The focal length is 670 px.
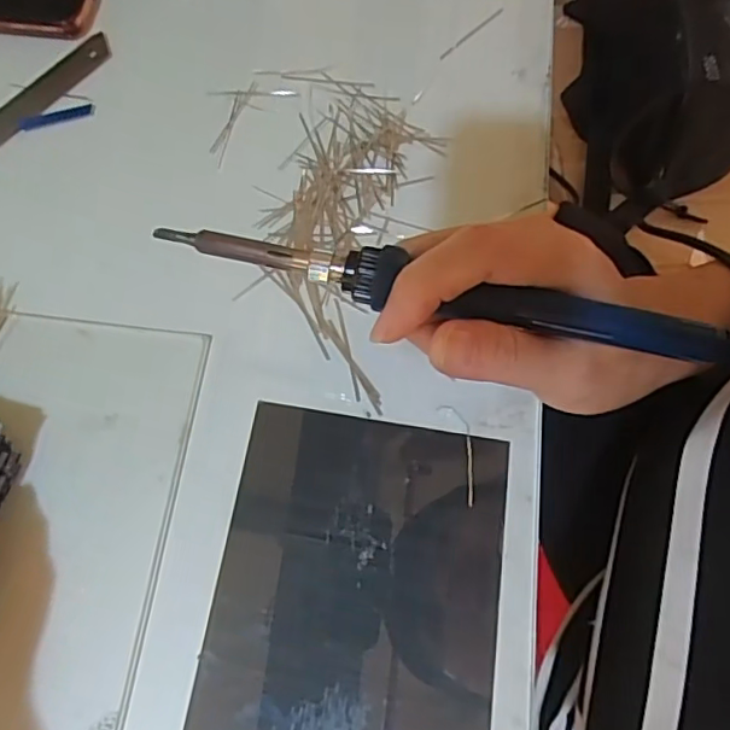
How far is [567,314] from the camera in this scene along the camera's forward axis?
0.748 feet

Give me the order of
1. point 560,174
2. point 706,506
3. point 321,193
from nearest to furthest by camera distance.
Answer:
point 706,506, point 321,193, point 560,174

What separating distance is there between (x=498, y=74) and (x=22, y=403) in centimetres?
28.3

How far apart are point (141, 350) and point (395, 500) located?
12.7 cm

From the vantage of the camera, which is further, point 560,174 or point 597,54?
point 597,54

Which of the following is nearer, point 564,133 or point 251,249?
point 251,249

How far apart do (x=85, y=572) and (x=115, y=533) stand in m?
0.02

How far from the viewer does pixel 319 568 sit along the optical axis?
0.873 ft

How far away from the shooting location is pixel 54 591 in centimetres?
25.8

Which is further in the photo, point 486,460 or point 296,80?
point 296,80

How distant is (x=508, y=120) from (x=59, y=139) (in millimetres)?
234

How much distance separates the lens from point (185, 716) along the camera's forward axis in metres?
0.25

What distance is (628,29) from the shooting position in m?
0.67

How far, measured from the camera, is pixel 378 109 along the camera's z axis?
33.9 cm

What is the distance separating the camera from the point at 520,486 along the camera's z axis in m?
0.28

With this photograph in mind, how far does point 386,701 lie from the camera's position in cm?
25.1

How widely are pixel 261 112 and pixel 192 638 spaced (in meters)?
0.25

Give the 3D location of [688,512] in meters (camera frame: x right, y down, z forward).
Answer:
(0.120, 0.054, 0.264)

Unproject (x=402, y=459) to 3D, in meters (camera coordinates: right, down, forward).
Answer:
(0.015, 0.038, 0.282)

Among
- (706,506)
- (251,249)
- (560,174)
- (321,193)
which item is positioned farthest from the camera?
(560,174)

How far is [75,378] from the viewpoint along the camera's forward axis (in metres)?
0.29

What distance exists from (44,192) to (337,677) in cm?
27.9

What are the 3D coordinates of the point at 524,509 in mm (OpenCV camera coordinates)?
(63, 57, 278)
